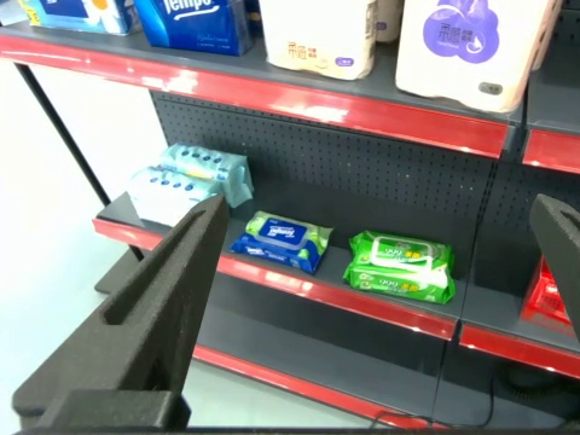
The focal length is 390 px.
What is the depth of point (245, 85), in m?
0.51
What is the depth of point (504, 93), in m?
0.43
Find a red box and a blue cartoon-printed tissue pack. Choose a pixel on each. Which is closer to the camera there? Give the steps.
Red box: pixel (544, 312), depth ≈ 67.0 cm
Blue cartoon-printed tissue pack: pixel (187, 24), depth ≈ 54.0 cm
Depths: 54.0 < 67.0
Closer: blue cartoon-printed tissue pack
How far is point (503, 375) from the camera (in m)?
0.94
